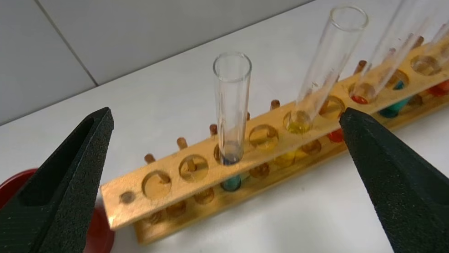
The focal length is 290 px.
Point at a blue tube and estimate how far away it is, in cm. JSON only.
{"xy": [231, 101], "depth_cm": 15.0}
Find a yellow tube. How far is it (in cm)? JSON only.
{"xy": [323, 68], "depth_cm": 17.2}
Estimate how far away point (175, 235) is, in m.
0.282
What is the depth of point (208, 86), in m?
0.367
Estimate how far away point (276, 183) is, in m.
0.286
